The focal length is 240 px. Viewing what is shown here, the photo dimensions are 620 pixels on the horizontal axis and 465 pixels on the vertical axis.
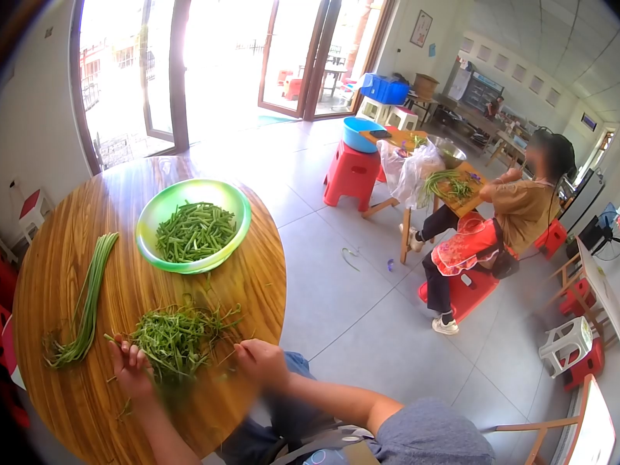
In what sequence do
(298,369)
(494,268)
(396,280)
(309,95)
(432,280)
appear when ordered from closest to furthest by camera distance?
(298,369) < (494,268) < (432,280) < (396,280) < (309,95)

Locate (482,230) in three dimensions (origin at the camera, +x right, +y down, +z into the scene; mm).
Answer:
(831, -18, 936)

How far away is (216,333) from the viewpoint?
0.428 metres

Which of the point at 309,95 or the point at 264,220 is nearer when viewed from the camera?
the point at 264,220

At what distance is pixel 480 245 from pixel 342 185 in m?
1.049

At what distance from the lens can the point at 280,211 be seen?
5.820 ft

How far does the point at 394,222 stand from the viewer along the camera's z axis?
71.46 inches

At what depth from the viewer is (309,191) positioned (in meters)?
2.039

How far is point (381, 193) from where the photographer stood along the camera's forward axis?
1.981 metres

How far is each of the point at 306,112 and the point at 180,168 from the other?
7.941ft

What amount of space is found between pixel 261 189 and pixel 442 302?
5.488ft

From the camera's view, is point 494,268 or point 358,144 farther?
point 358,144

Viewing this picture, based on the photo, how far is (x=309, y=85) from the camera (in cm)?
249.4

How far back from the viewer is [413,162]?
1107 mm

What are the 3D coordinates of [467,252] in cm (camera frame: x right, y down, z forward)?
(76.2, 9.4, 97.0)

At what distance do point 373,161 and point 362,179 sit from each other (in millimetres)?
155

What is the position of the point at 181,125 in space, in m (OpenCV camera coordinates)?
(-1.109, -0.908, 1.667)

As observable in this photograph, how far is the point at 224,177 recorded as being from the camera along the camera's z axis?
219.6 centimetres

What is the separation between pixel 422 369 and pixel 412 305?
41.4 centimetres

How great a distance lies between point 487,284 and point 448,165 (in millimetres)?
731

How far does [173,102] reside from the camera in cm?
161.9

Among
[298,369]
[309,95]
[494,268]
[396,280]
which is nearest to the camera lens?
[298,369]

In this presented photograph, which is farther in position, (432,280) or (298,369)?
(432,280)
